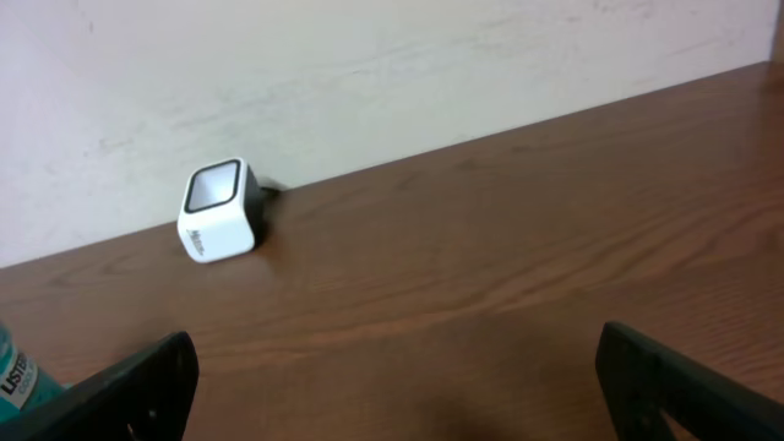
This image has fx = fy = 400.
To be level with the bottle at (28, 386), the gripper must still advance 5in.
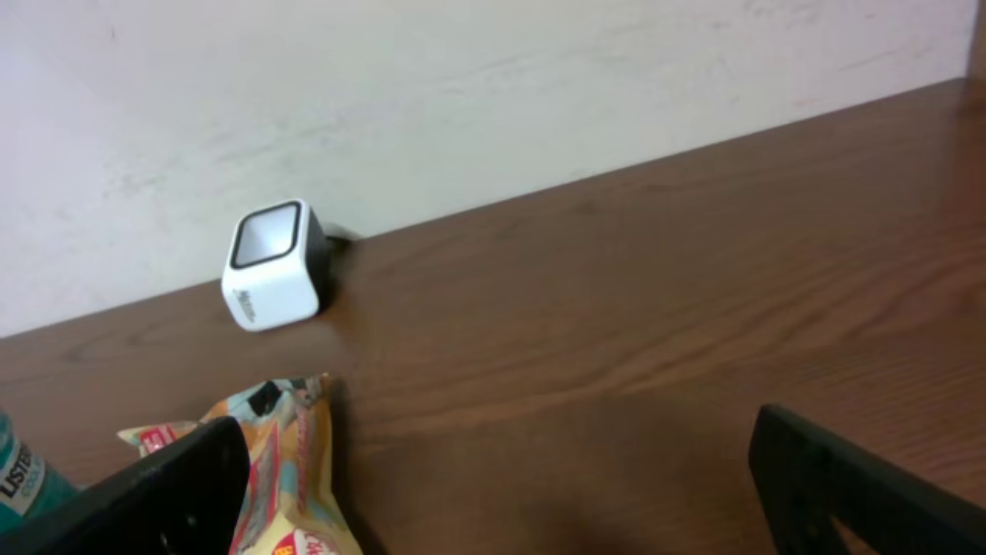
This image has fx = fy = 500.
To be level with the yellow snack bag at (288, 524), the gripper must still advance 3in.
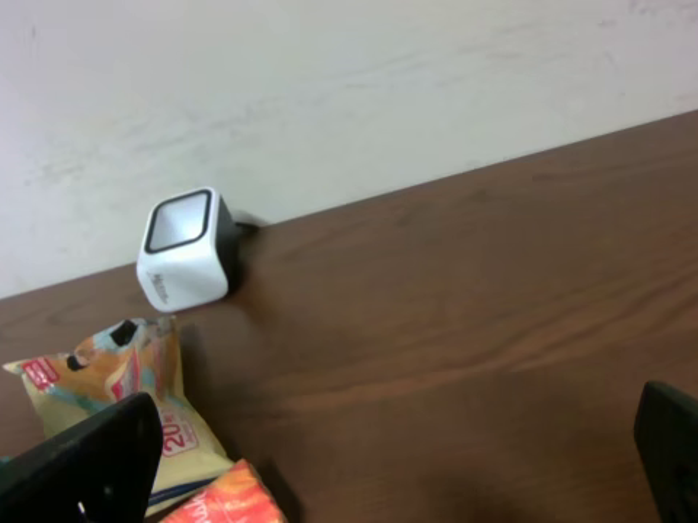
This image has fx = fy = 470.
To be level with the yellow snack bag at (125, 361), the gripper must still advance 9in.
